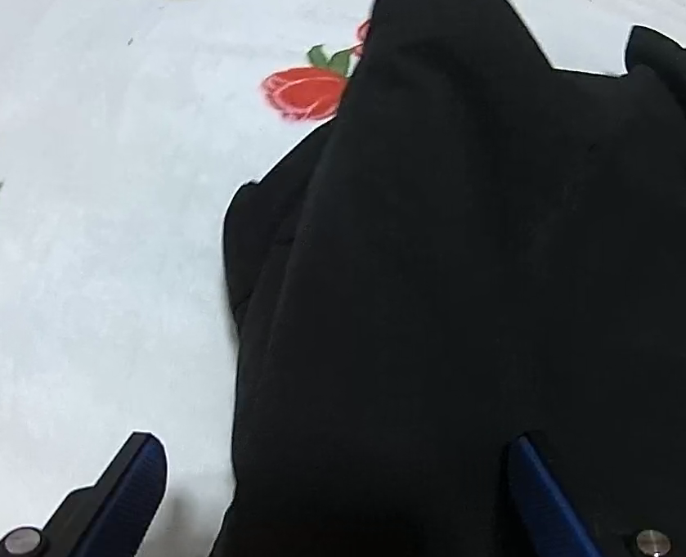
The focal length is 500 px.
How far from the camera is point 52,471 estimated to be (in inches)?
6.46

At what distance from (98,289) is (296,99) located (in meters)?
0.147

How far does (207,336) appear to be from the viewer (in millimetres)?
196

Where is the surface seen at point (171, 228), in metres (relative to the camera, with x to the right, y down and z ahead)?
(-0.078, -0.023, 0.220)

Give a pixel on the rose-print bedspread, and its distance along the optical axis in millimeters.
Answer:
[54, 131], 244 millimeters

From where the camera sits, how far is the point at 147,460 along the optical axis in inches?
4.08

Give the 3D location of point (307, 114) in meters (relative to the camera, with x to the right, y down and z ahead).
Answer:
(-0.019, -0.089, 0.260)

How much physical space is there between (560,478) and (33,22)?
0.413m

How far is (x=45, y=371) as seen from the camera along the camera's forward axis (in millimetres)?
183

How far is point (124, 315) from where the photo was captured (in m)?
0.198

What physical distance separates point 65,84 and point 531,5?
346 mm

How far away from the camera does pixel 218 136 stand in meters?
0.249

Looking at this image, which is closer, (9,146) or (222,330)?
(222,330)

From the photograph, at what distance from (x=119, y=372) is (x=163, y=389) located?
2.0 centimetres

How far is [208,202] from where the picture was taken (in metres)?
0.228

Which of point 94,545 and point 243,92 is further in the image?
point 243,92

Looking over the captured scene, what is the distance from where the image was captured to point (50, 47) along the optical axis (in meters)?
0.277

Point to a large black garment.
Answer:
(585, 271)

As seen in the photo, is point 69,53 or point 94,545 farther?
point 69,53
